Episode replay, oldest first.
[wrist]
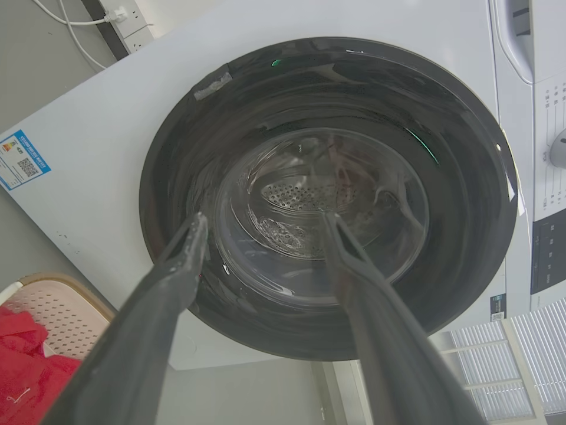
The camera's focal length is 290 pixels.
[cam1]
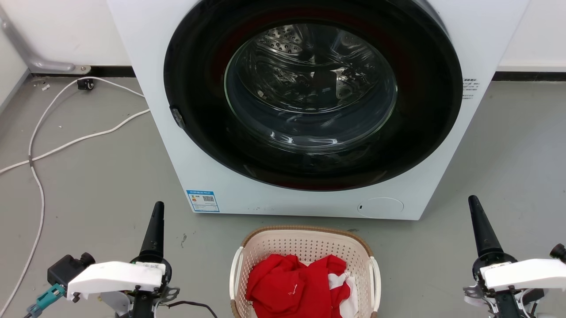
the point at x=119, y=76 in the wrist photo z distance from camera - 349 mm.
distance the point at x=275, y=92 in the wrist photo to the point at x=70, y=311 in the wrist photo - 446 mm.
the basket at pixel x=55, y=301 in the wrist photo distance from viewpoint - 416 mm.
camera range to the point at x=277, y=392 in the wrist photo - 1100 mm.
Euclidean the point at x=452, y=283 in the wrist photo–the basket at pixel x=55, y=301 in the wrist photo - 577 mm.
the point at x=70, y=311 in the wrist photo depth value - 432 mm.
